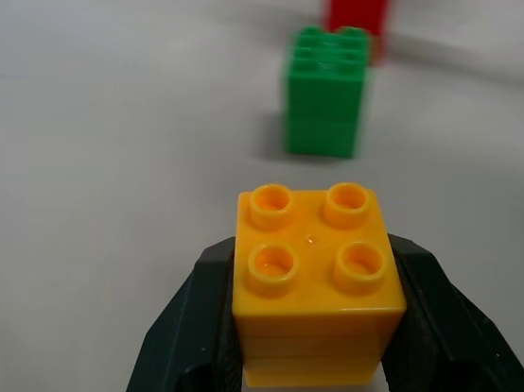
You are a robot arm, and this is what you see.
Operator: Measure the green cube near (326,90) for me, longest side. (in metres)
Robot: I'd put the green cube near (326,90) at 0.048 m.
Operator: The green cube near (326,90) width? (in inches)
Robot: About 1.1 in.
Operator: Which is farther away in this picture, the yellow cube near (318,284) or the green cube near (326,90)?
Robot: It's the green cube.
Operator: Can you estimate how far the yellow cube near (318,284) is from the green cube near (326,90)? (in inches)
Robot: approx 3.5 in
